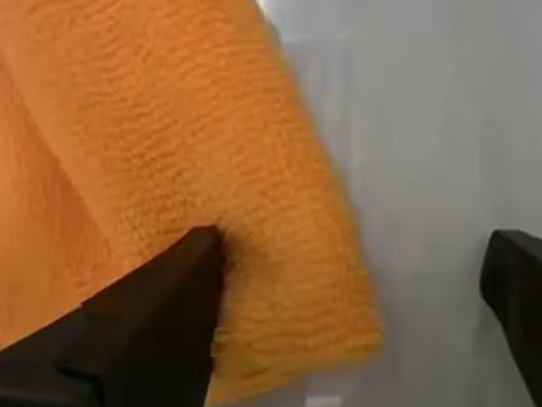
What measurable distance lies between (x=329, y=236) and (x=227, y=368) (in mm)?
30

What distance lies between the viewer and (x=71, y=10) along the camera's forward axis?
0.13 m

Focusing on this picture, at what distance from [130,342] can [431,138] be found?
2.83 inches

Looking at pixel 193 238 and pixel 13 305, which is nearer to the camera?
pixel 193 238

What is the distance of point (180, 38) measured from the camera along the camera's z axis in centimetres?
12.1

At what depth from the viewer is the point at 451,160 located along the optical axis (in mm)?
114

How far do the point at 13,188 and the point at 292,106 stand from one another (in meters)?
0.06

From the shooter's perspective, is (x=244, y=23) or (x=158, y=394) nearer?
(x=158, y=394)

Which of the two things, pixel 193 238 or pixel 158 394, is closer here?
pixel 158 394

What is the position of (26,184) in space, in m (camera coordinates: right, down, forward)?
(-0.051, -0.004, 0.129)

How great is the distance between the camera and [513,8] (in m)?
0.12

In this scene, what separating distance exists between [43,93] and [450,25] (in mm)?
85

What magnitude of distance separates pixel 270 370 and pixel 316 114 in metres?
0.05

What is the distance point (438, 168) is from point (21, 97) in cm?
9.0

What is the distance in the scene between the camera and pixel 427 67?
0.389 feet

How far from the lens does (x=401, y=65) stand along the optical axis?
4.72 inches

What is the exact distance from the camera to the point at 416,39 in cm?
12.0

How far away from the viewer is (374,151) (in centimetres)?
11.8

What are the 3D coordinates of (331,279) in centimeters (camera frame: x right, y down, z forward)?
(1.1, 1.4, 10.9)

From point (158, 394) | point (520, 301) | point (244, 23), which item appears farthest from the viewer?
point (244, 23)

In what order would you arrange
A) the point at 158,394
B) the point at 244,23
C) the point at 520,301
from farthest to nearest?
the point at 244,23
the point at 520,301
the point at 158,394

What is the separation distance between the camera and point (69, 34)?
12.5cm

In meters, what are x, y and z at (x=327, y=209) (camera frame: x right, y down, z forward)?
(0.011, 0.001, 0.112)
